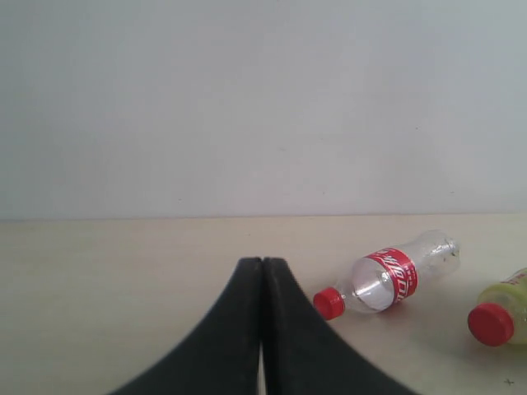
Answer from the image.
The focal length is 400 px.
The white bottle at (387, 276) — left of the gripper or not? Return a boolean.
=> false
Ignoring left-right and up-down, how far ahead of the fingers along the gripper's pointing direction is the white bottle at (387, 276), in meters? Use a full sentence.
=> Ignoring sideways offset, the white bottle at (387, 276) is ahead of the fingertips along the gripper's axis by 0.289 m.
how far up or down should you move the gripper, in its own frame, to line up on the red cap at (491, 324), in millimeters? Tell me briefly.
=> You'd move 213 mm down.
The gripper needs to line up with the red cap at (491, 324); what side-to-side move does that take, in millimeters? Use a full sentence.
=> The arm's lateral step to align the jaws with the red cap at (491, 324) is 232 mm right.
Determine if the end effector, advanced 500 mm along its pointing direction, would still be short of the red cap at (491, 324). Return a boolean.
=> false
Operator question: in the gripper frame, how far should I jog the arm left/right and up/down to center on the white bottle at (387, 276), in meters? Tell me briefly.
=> Go 0.139 m right and 0.190 m down.
